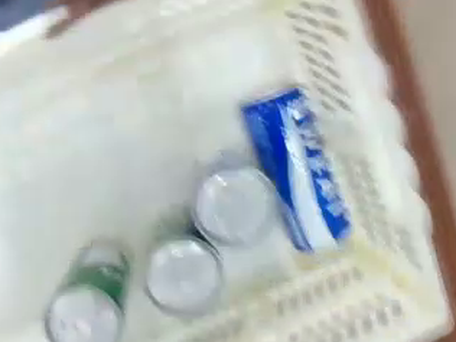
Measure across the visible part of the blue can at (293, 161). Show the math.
Physical span ≈ 12.6 cm
Opposite edges: (271, 97), (325, 249)
Apparent span = √((325 - 271)² + (249 - 97)²) = 161 px
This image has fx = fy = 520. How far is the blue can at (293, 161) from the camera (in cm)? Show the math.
Distance = focal length × physical span / apparent span = 520 × 12.6 / 161 = 40.7 cm
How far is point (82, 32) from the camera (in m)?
0.239
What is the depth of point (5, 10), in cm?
93.8
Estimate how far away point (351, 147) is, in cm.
36.2
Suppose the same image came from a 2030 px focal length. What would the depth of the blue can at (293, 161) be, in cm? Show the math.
Distance = focal length × physical span / apparent span = 2030 × 12.6 / 161 = 158.9 cm
